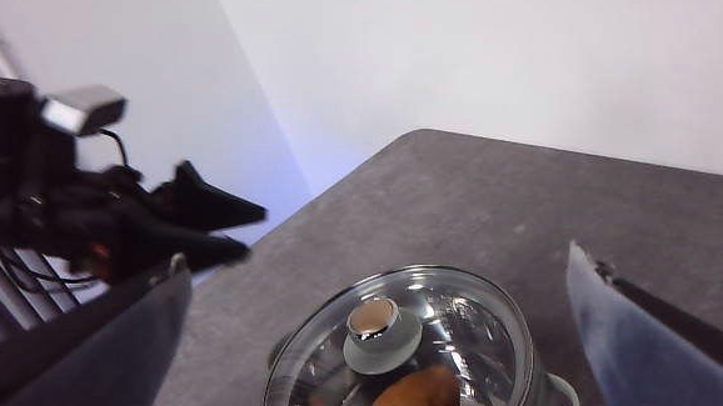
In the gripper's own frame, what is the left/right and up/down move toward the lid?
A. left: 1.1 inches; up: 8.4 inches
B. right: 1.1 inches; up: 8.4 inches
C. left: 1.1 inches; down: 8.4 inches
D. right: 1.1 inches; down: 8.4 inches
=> D.
